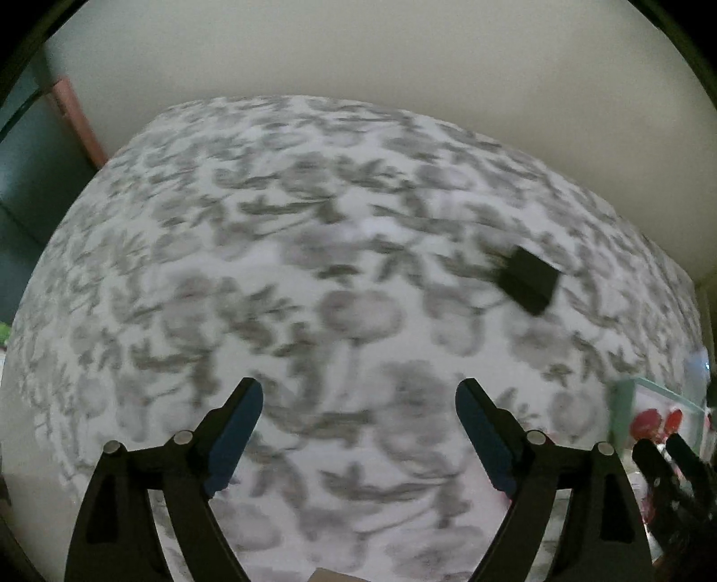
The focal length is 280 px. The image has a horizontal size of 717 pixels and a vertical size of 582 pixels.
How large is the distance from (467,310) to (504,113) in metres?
0.332

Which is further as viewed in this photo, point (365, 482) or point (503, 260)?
point (503, 260)

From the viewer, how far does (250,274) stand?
8.96 inches

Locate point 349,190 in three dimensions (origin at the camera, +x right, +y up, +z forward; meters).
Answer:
(-0.008, 0.121, 0.267)

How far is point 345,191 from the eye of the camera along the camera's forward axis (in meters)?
0.266

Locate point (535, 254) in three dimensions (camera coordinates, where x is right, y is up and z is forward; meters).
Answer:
(0.177, 0.053, 0.228)

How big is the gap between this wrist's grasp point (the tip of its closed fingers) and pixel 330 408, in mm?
71

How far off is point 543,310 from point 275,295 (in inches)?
9.05

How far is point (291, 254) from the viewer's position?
232 millimetres

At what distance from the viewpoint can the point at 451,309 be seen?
8.52 inches

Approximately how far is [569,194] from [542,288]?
22.1cm

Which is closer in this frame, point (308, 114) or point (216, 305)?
point (216, 305)

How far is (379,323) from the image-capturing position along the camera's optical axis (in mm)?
212

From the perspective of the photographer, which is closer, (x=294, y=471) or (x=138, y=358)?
(x=294, y=471)

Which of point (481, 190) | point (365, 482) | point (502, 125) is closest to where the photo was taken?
point (365, 482)

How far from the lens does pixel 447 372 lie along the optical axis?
0.197m

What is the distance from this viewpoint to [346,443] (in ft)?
0.582

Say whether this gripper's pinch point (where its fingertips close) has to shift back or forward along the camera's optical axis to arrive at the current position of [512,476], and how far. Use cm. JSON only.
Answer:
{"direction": "back", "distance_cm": 7.1}

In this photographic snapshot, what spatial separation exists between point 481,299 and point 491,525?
0.194m

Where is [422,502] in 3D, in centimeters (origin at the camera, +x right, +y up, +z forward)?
(4.7, -14.2, 15.9)

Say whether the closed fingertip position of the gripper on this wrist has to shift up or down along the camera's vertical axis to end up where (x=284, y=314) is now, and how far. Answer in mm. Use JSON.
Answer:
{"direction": "up", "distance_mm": 29}

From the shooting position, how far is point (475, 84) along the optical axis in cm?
27.4

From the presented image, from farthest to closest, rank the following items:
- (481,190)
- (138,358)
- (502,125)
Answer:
1. (502,125)
2. (481,190)
3. (138,358)

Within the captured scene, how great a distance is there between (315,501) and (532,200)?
0.379 m

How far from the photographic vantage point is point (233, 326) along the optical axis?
21.0 cm

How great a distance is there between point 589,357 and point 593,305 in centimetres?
6.0

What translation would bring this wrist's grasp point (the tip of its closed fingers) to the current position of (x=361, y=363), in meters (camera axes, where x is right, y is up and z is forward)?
(0.003, -0.007, 0.070)
